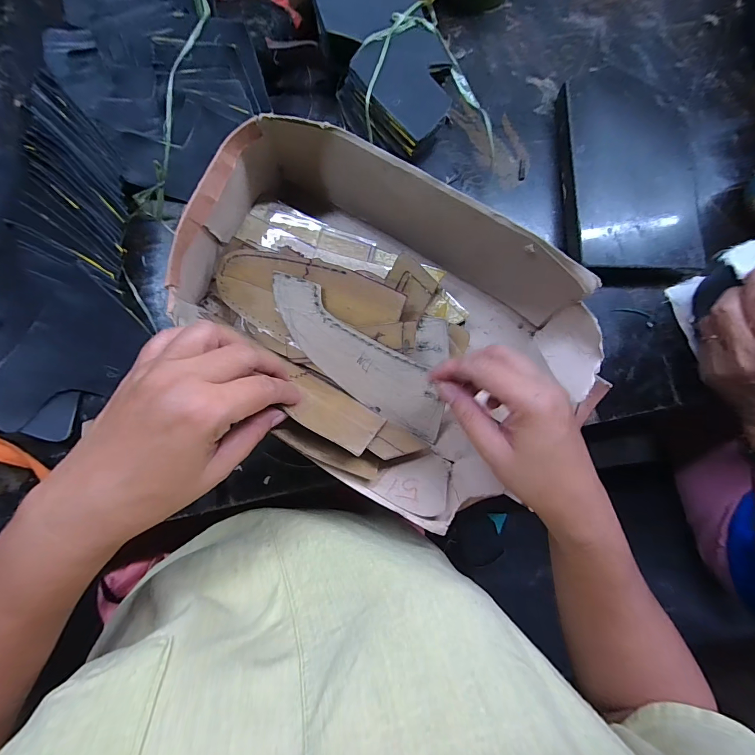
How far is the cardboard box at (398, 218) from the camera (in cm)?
30.6
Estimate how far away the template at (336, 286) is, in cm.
30.6
